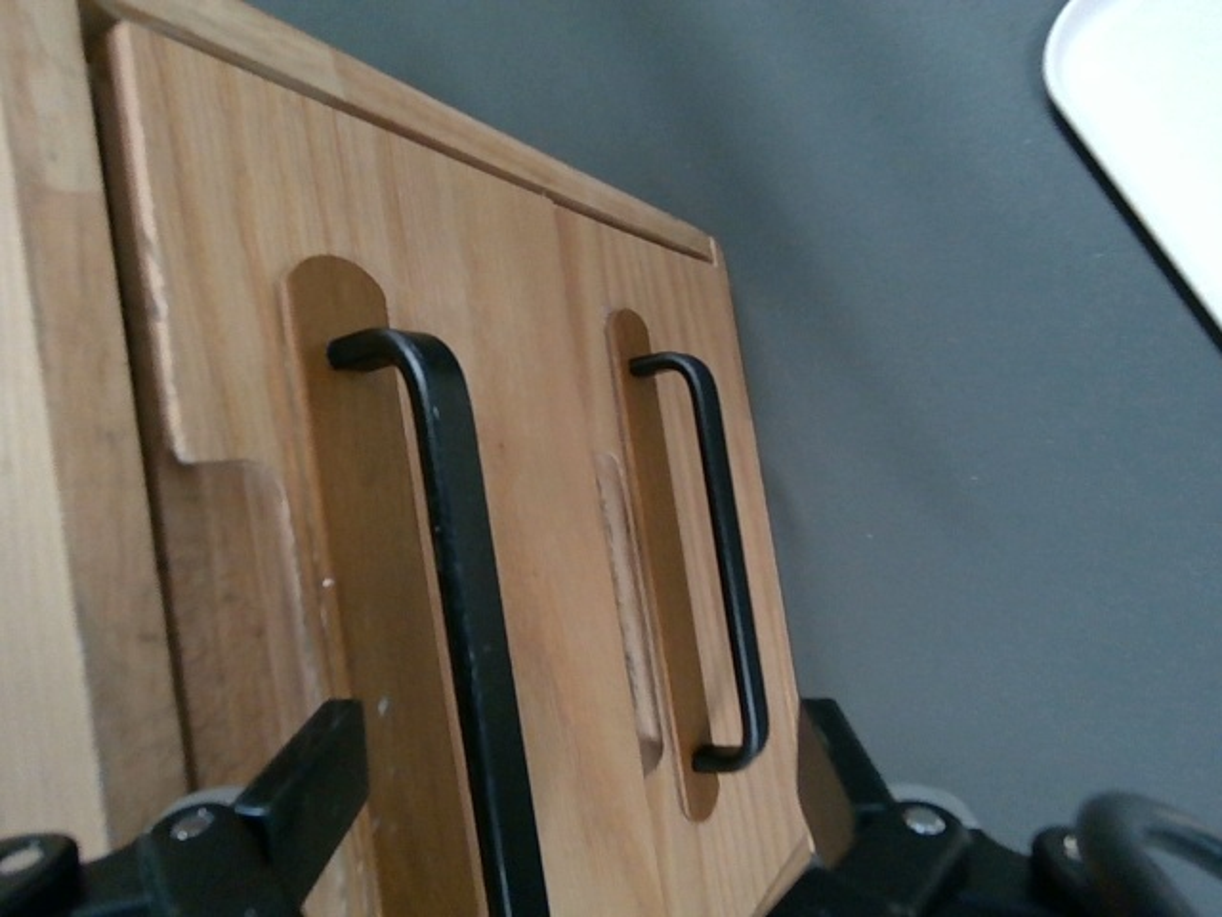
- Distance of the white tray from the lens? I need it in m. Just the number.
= 0.314
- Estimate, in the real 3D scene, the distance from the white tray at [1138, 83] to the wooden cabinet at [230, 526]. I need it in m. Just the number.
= 0.387
